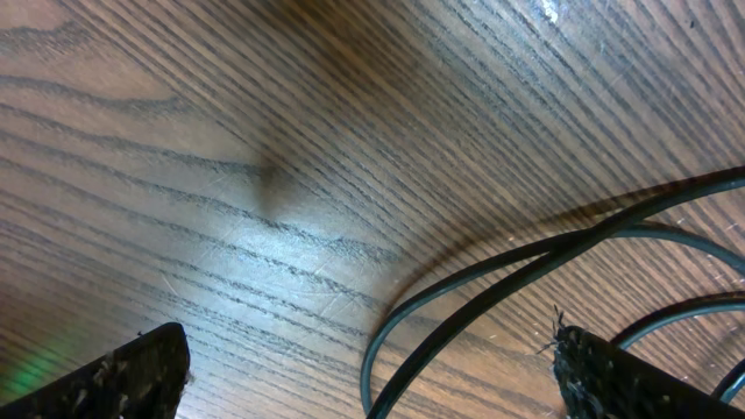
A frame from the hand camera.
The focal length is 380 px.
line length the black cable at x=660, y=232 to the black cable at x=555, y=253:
0.033 m.
